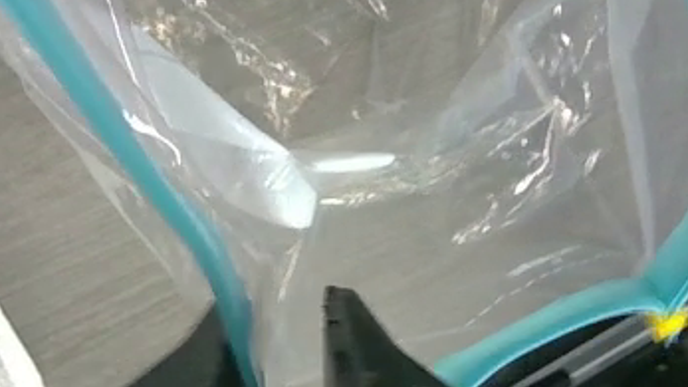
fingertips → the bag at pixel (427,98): 20.7 cm
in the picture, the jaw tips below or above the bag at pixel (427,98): below
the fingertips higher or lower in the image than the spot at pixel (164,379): higher
